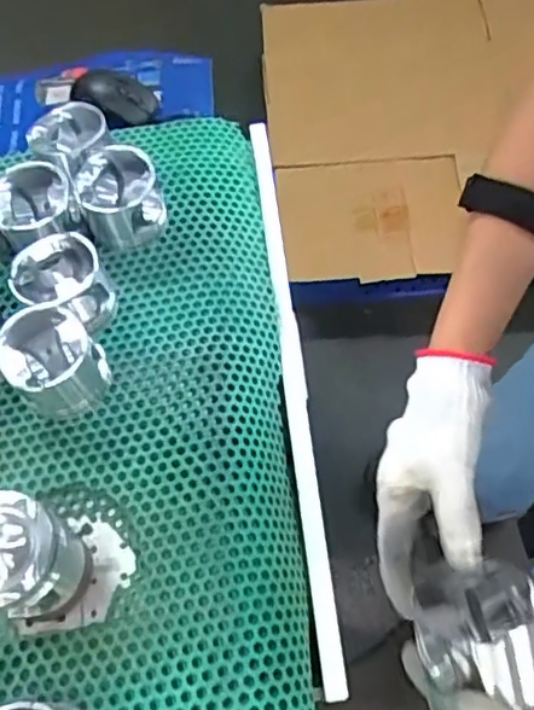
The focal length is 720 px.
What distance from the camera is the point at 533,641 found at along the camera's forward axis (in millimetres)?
390

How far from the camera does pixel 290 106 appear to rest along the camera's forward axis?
1694 millimetres

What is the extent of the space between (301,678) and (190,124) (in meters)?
0.590

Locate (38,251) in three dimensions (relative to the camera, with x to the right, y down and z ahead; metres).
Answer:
(-0.208, -0.095, 0.664)

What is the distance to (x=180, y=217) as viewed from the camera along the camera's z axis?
2.473 ft

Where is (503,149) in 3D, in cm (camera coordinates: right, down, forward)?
(15.1, -13.2, 44.9)

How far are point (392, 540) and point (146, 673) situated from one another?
0.757 feet

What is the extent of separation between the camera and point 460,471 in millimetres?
432

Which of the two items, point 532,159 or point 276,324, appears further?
point 276,324

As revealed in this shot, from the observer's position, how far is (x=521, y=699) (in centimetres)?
39.2

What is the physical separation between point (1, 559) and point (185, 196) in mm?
412

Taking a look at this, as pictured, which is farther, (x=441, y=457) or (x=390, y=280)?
(x=390, y=280)

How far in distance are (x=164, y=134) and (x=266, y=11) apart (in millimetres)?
968

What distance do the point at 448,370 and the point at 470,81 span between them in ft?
5.366

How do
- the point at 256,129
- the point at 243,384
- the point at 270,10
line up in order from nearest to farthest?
the point at 243,384
the point at 256,129
the point at 270,10

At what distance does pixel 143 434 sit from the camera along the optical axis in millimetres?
641

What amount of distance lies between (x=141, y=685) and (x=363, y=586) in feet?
2.425

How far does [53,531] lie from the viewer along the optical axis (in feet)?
1.775

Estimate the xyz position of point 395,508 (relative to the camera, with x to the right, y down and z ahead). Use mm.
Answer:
(81, 97, 454)

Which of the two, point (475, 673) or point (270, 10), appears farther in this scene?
point (270, 10)

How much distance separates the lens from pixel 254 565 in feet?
1.940

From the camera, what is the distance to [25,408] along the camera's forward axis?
2.168 ft

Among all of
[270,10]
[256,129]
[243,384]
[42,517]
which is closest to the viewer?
[42,517]
